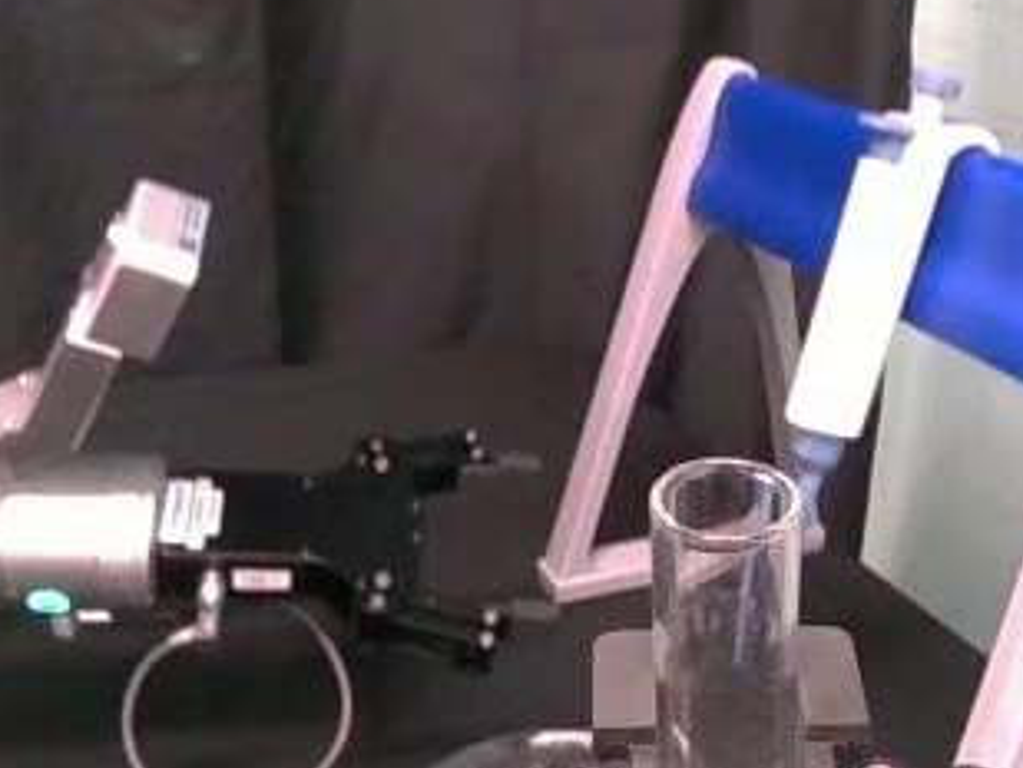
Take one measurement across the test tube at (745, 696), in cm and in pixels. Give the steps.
Real span ≈ 1.6 cm
Edge pixels: (656, 698), (798, 695)
Span in the image = √((798 − 656)² + (698 − 695)²) = 142 px
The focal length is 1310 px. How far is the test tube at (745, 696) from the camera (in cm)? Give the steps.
Depth = focal length × real span ÷ span in the image = 1310 × 1.6 ÷ 142 = 14.8 cm
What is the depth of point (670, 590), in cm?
14.2
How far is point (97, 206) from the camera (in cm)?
83.6
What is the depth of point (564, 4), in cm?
93.2
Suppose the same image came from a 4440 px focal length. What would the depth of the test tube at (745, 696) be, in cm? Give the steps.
Depth = focal length × real span ÷ span in the image = 4440 × 1.6 ÷ 142 = 50.0 cm
